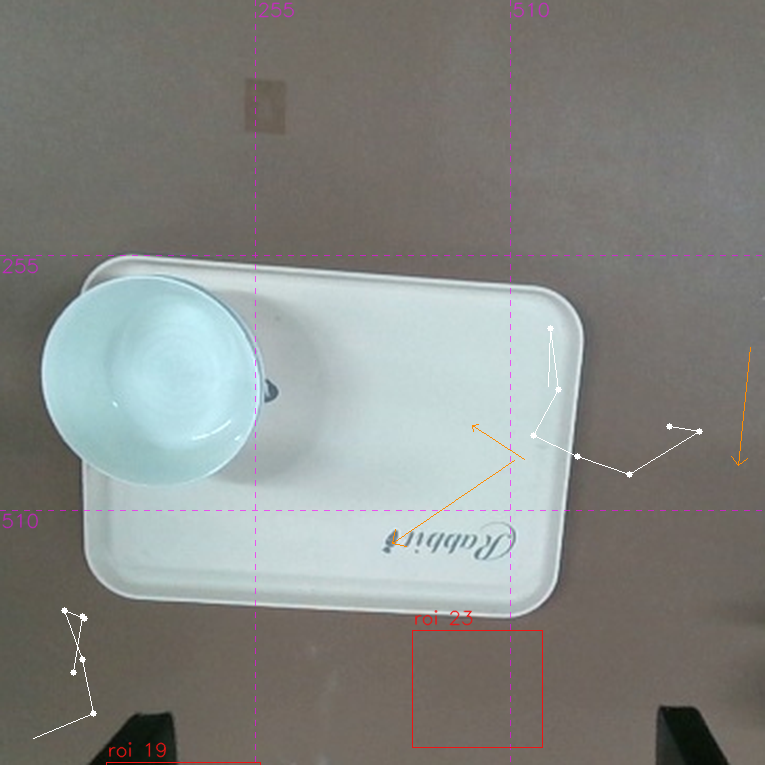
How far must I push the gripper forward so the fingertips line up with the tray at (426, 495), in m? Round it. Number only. 0.37
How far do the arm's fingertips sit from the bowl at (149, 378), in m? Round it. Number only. 0.38
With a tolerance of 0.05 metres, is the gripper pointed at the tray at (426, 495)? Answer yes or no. yes
